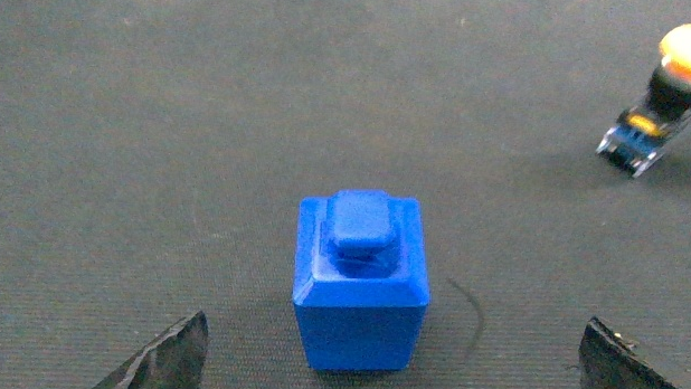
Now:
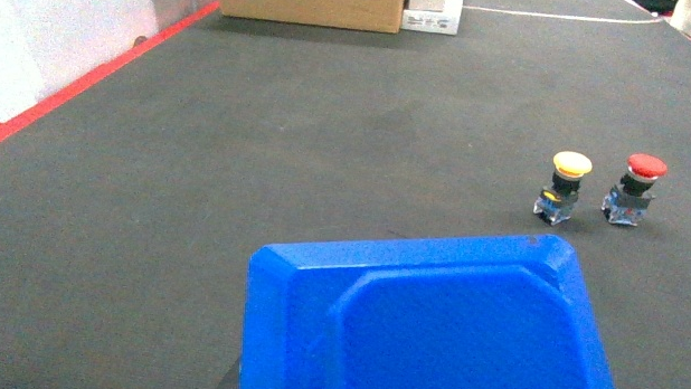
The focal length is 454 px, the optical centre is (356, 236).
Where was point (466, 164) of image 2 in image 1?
[461, 61]
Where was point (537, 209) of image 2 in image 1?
[605, 146]
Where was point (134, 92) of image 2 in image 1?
out of view
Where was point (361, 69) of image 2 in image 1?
out of view
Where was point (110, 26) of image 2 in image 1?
out of view
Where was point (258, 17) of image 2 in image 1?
out of view
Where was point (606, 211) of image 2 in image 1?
out of view
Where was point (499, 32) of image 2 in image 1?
out of view
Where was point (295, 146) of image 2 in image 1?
[151, 58]
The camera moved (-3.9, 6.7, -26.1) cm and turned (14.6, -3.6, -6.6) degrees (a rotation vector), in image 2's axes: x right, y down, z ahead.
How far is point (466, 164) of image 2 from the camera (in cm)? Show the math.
In image 1: (461, 61)
Lens distortion: small
Without the rotation = (461, 61) rotated by (-14.6, 3.6, 6.6) degrees = (497, 196)
Disparity in y = 196 − 164 = 32 px
Pixels from centre = 196 − 236 = -40 px
Depth = (focal length × move down − pixels from centre × move ahead) / disparity = (454 × 6.7 − (-40) × (-26.1)) / 32 = (3041.8 − 1044) / 32 = 1997.8 / 32 = 62.4 cm
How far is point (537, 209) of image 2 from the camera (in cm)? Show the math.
In image 1: (605, 146)
Lens distortion: small
Without the rotation = (605, 146) rotated by (-14.6, 3.6, 6.6) degrees = (643, 293)
Disparity in x = 643 − 537 = 106 px
Pixels from centre = 643 − 356 = 287 px
Depth = (focal length × move right − pixels from centre × move ahead) / disparity = (454 × (-3.9) − 287 × (-26.1)) / 106 = (-1770.6 − (-7490.7)) / 106 = 5720.1 / 106 = 54.0 cm
